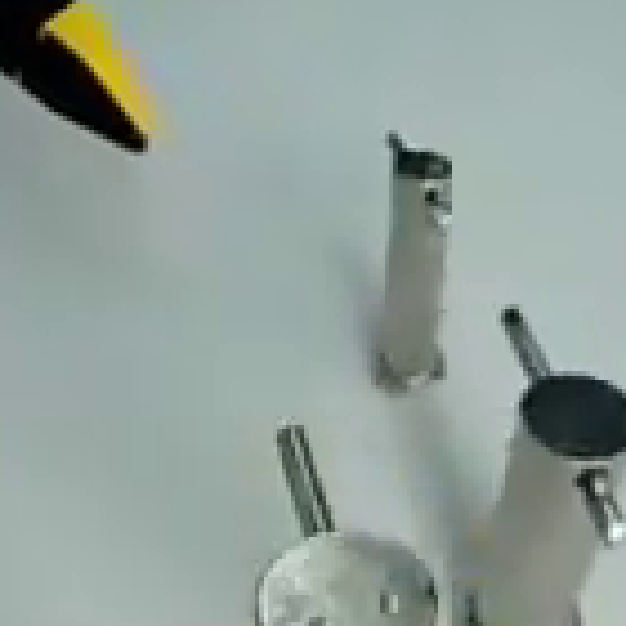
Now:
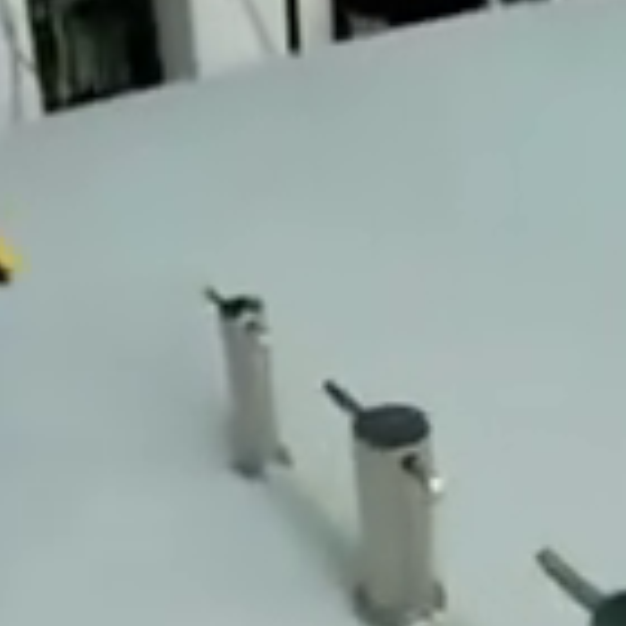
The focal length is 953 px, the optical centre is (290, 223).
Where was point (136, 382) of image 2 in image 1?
[290, 225]
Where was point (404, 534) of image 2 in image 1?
[544, 547]
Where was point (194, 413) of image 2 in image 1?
[344, 280]
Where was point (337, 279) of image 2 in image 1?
[565, 150]
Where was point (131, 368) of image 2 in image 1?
[290, 206]
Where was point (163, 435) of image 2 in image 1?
[300, 302]
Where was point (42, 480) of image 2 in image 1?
[138, 326]
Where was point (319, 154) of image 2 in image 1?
out of view
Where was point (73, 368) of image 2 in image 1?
[223, 191]
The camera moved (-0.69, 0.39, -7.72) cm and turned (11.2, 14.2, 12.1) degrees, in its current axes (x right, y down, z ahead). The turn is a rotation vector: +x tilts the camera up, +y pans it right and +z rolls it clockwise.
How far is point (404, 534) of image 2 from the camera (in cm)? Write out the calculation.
Same point in image 1: (544, 547)
Lens distortion: too large to triangulate
Depth ≈ 22.7 cm
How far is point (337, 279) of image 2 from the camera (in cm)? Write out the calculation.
Same point in image 1: (565, 150)
Lens distortion: too large to triangulate
Depth ≈ 43.1 cm
